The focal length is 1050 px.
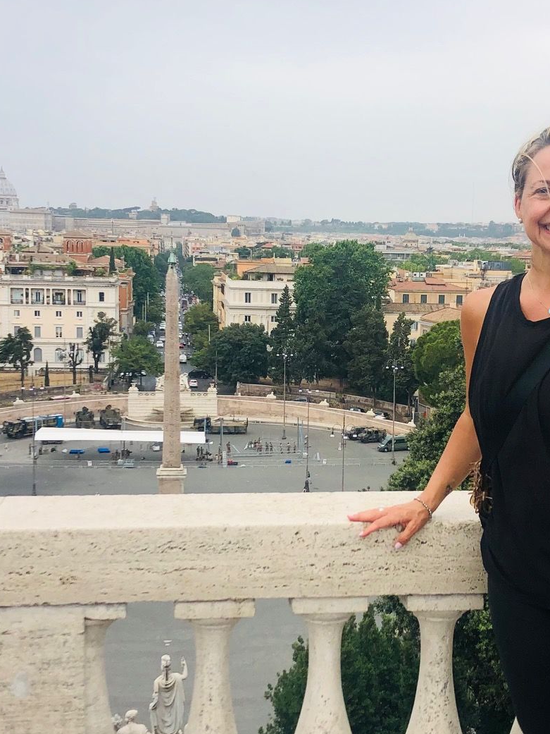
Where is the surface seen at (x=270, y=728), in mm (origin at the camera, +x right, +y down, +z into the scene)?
(-66, 4808, 13778)

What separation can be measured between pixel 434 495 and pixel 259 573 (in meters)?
0.39

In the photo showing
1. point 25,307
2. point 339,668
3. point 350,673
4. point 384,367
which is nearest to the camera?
point 339,668

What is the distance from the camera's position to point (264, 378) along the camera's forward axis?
68.8 m

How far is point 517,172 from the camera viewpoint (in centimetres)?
206

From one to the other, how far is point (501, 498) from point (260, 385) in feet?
218

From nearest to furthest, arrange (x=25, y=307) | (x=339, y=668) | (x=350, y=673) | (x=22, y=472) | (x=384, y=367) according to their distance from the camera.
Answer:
(x=339, y=668) → (x=350, y=673) → (x=22, y=472) → (x=384, y=367) → (x=25, y=307)

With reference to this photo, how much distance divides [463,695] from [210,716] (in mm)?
11924

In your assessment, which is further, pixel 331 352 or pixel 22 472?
pixel 331 352

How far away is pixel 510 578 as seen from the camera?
1.92m

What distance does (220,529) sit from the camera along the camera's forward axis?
2134 mm

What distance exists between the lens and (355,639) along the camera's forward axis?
14695mm

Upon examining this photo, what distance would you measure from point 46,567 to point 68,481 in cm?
4566

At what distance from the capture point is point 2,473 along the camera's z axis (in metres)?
48.9

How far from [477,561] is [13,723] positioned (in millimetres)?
1009

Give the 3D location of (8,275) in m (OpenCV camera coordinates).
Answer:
(-19.19, -6.56, 78.56)

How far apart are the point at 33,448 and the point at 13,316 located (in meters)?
26.8

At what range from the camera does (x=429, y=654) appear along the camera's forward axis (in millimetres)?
2252

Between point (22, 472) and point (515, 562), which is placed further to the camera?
point (22, 472)

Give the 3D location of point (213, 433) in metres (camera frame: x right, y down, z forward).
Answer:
(-3.41, 3.76, 58.82)

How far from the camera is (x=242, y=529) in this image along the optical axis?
2136 mm

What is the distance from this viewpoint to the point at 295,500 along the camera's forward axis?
2.28 m

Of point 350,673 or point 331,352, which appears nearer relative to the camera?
point 350,673
